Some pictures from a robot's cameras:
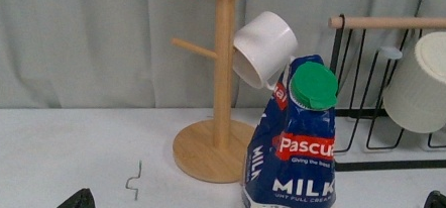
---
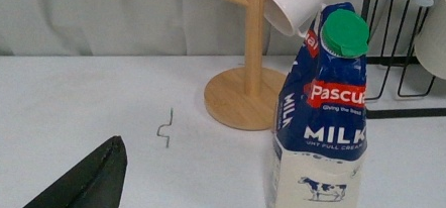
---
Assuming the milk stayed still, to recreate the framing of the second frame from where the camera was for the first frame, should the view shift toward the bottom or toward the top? Toward the bottom
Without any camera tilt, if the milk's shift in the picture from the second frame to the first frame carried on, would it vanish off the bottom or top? Bottom
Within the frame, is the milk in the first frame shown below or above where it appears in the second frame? Below
